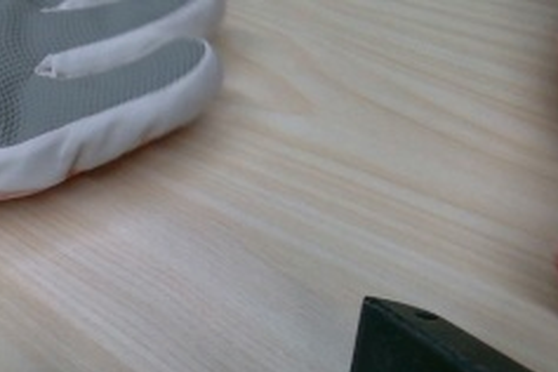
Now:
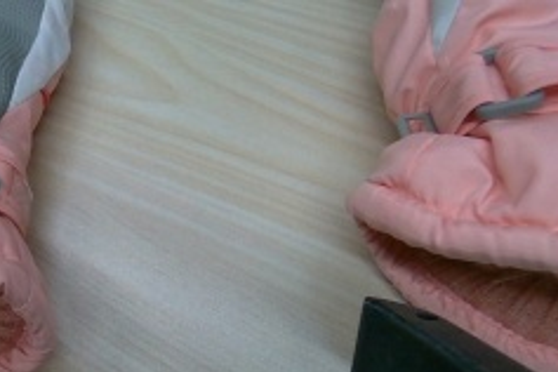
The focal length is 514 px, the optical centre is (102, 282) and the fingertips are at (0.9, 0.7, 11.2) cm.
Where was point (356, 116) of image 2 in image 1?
[536, 138]
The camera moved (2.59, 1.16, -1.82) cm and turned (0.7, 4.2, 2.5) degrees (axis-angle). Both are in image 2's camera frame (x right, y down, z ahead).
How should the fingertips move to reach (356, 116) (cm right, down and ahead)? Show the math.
Match in image 1: (536, 138)
Lens distortion: small
With the camera's turn undone = (536, 138) rotated by (-0.7, -4.2, -2.5) degrees = (468, 136)
Shift in x = 468 - 356 = 112 px
Pixels from centre = 468 - 102 = 366 px
Depth = (focal length × move right - pixels from centre × move ahead) / shift = (514 × 2.59 - 366 × (-1.82)) / 112 = (1331.26 - (-666.12)) / 112 = 1997.38 / 112 = 17.8 cm
Right of the camera = (x - centre x) × depth / focal length = (356 - 102) × 17.8 / 514 = 8.8 cm
Down from the camera = (y - centre y) × depth / focal length = (116 - 282) × 17.8 / 514 = -5.7 cm
From the fingertips = (right, down, depth) - fingertips = (8.8, -5.7, 17.8) - (0.9, 0.7, 11.2) = (7.9, -6.4, 6.6) cm
Between the fingers? no
